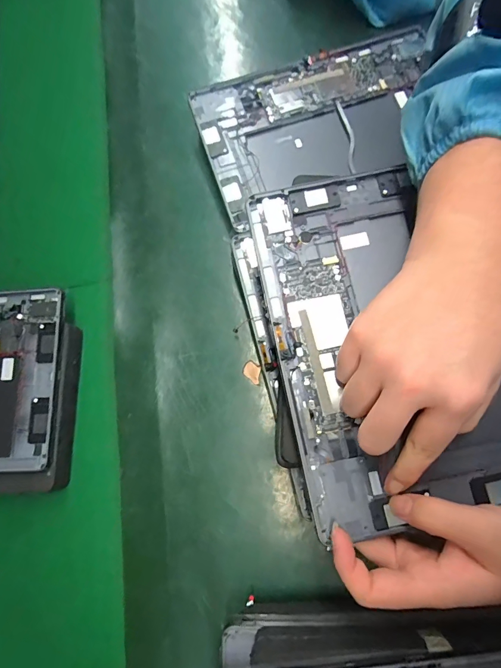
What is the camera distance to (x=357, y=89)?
0.390 metres

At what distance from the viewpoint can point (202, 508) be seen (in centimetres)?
29.4

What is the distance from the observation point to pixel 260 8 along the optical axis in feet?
1.498

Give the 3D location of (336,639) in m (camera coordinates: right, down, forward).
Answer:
(0.055, 0.199, 0.207)

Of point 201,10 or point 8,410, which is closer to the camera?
point 8,410

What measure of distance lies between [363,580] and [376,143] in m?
0.370

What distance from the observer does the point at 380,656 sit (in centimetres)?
19.3

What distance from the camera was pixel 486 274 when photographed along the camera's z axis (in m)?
0.192

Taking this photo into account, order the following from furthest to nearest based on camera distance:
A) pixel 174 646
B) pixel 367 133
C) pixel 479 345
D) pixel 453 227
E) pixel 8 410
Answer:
pixel 367 133 → pixel 8 410 → pixel 174 646 → pixel 453 227 → pixel 479 345

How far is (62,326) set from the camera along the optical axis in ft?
1.133

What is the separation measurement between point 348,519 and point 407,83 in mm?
404

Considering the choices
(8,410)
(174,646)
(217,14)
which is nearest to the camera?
(174,646)

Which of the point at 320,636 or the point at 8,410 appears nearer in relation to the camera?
the point at 320,636

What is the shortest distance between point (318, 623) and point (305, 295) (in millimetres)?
229

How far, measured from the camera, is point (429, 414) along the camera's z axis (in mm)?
187

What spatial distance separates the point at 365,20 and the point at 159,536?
0.544m

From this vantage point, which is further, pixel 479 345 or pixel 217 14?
pixel 217 14

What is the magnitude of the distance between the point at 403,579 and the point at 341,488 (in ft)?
0.196

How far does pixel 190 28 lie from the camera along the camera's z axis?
1.552 feet

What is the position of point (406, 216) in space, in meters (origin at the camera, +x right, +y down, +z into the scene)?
(0.119, -0.085, 0.286)

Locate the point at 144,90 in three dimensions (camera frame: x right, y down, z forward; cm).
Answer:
(-11.3, -25.5, 44.4)

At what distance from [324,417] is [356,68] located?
351 millimetres

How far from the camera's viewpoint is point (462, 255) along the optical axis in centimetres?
19.9
